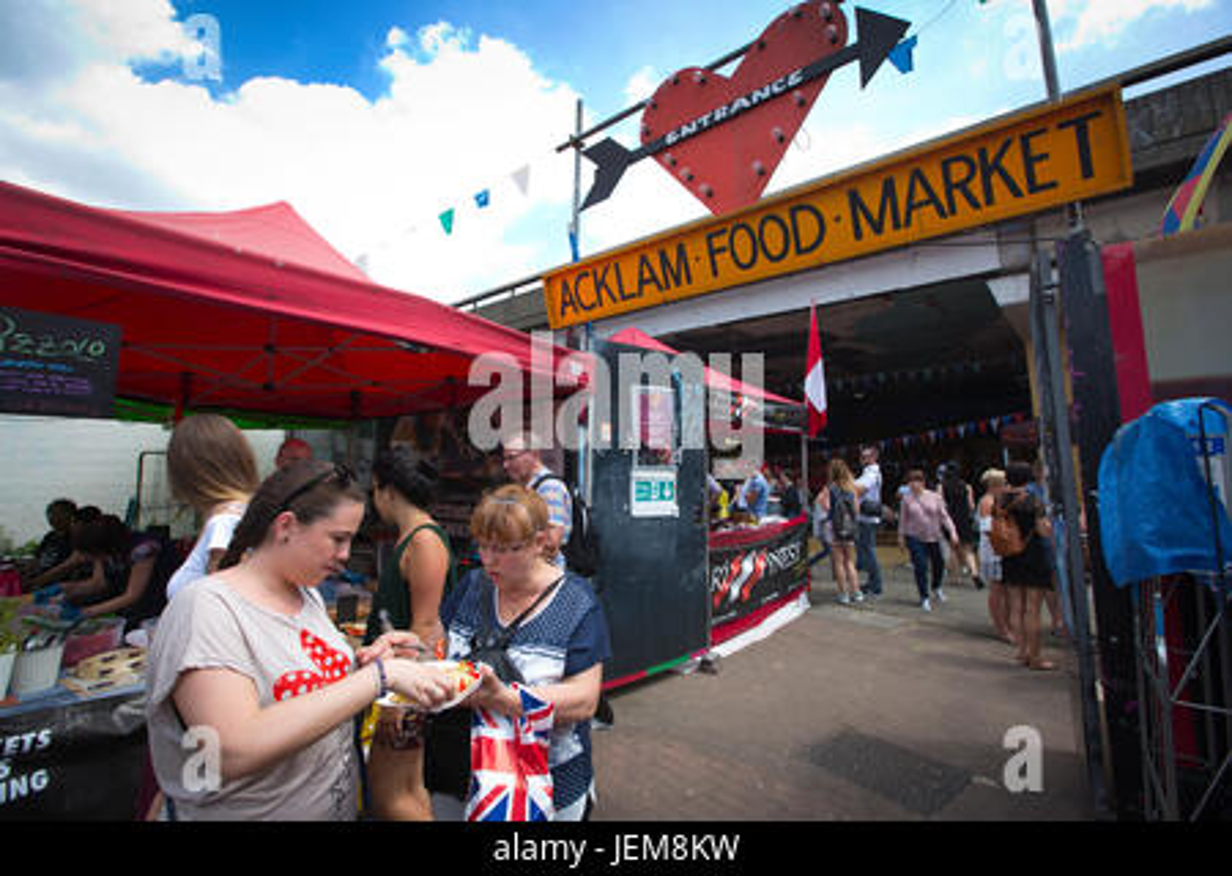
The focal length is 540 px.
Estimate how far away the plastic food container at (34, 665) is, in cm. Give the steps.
Endpoints: (61, 642), (16, 697)
Actual size ≈ 25.4 cm
Size in pixels = √((61 - 16)² + (697 - 642)²) = 71 px
Distance from the camera = focal length × actual size / size in pixels = 540 × 25.4 / 71 = 193.2 cm
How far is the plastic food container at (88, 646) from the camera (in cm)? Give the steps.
Endpoints: (63, 650), (123, 625)
Actual size ≈ 27.8 cm
Size in pixels = √((123 - 63)² + (650 - 625)²) = 65 px
Distance from the camera = focal length × actual size / size in pixels = 540 × 27.8 / 65 = 231.0 cm
